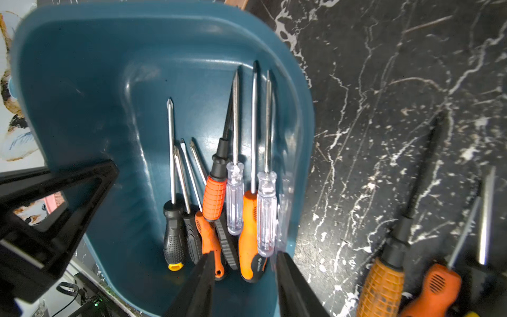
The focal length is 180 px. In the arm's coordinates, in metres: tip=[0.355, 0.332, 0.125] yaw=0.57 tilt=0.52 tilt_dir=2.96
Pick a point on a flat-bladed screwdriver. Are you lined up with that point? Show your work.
Flat-bladed screwdriver: at (235, 190)
Spot straight below the gripper: (275, 216)
Error right in the image ≈ -0.035 m
Error up in the image ≈ 0.018 m
Image right, in the arm's axes = (cos(yaw), sin(yaw)) = (cos(0.57), sin(0.57)) = (0.842, 0.540)
Image up, in the arm's axes = (-sin(yaw), cos(yaw)) = (-0.540, 0.842)
Move = error right * image right + error up * image up = -0.035 * (0.842, 0.540) + 0.018 * (-0.540, 0.842) = (-0.039, -0.004) m
Goal = tip + move = (0.355, 0.332) + (-0.039, -0.004) = (0.316, 0.328) m
Length of the move = sqrt((-0.039)^2 + (-0.004)^2) = 0.039 m
Lined up (within 0.02 m)? 0.039 >= 0.02, so no
